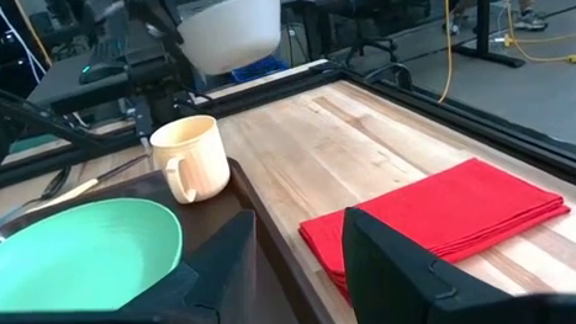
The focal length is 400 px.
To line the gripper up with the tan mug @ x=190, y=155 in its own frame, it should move 0.09 metres to the left and 0.11 metres down.
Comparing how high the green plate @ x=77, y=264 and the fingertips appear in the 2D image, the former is lower.
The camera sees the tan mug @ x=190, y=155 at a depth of 0.48 metres.
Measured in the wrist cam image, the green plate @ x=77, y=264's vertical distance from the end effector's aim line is 0.22 metres down.
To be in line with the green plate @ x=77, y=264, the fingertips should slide 0.22 metres to the left.
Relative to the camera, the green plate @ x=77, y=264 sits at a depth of 0.45 metres.
